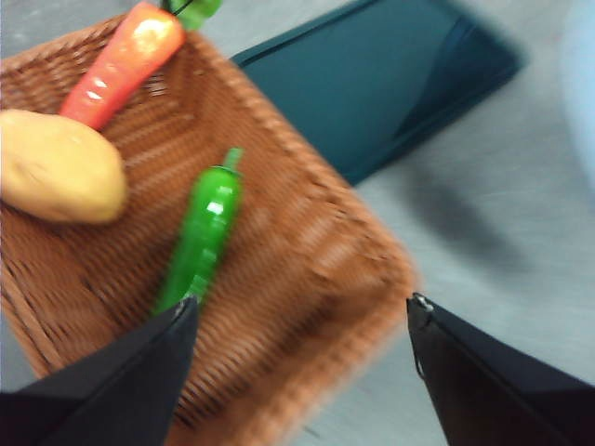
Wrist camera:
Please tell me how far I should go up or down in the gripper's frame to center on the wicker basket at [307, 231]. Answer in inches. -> down: 1.5 in
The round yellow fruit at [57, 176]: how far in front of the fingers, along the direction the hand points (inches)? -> 5.8 in
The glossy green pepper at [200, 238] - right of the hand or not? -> no
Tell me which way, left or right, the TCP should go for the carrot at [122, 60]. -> left
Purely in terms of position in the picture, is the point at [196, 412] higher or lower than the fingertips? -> lower
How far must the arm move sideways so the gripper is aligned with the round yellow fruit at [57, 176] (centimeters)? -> left: 15.2 cm
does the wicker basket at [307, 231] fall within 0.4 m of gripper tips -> yes
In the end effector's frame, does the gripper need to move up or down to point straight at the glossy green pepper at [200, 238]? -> down
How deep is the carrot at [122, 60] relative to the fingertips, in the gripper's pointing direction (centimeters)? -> 22.4 cm
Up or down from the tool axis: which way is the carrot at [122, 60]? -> up
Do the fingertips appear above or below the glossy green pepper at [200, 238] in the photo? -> below
